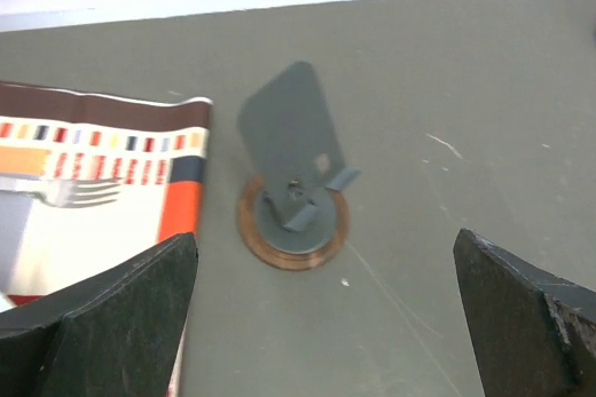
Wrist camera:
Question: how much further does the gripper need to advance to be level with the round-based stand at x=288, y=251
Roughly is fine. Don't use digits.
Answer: one hundred eleven millimetres

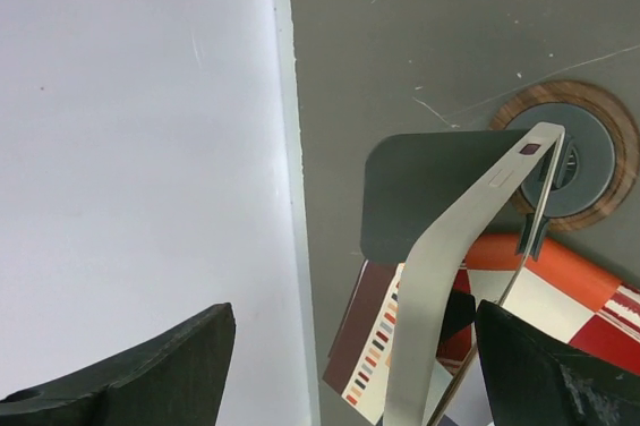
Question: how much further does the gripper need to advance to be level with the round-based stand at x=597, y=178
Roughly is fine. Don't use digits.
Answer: one hundred twenty-three millimetres

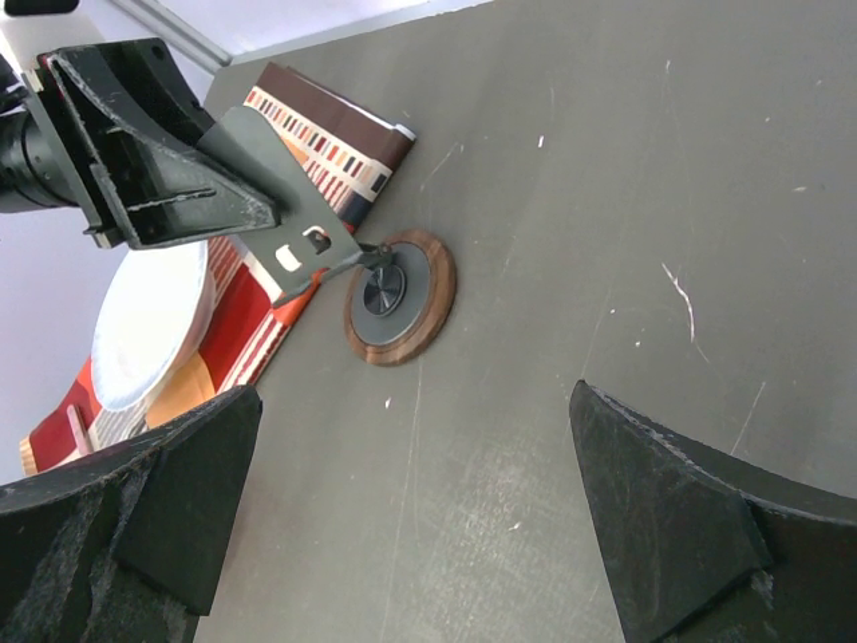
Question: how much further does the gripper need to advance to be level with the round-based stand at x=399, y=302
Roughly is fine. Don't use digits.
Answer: one hundred forty-nine millimetres

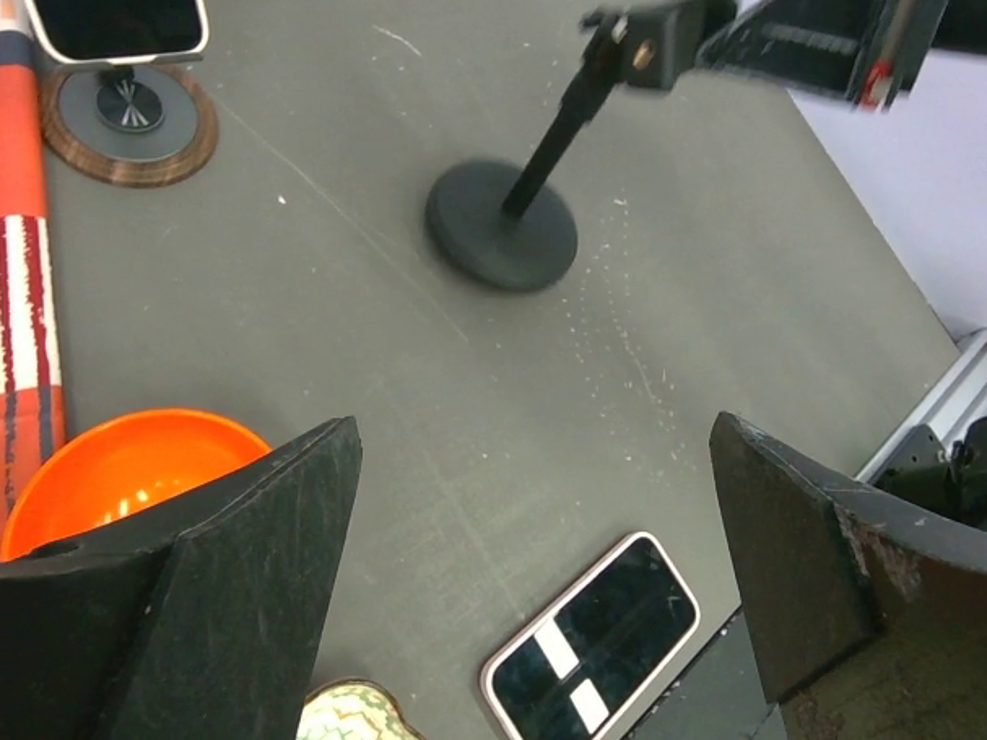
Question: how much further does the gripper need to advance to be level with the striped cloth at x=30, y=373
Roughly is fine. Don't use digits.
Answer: one hundred four millimetres

